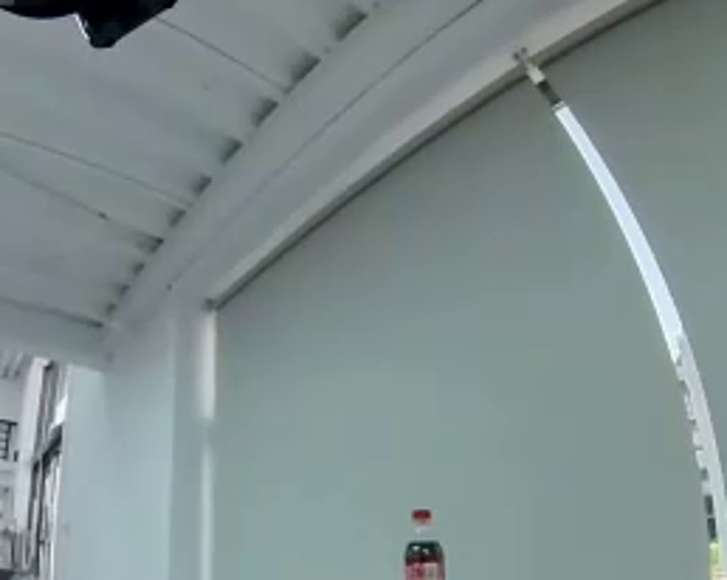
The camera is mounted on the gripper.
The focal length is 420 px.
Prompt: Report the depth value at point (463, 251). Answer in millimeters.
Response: Somewhere near 1322 millimeters.

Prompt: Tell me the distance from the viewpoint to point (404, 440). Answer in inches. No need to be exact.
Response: Around 46 inches.

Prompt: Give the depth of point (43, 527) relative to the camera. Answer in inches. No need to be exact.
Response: Estimated at 135 inches.

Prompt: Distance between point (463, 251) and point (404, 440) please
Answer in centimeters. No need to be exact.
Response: Roughly 56 centimeters.

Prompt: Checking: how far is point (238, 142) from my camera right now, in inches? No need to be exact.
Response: Looks like 74 inches.

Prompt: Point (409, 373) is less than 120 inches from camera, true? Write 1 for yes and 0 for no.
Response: 1

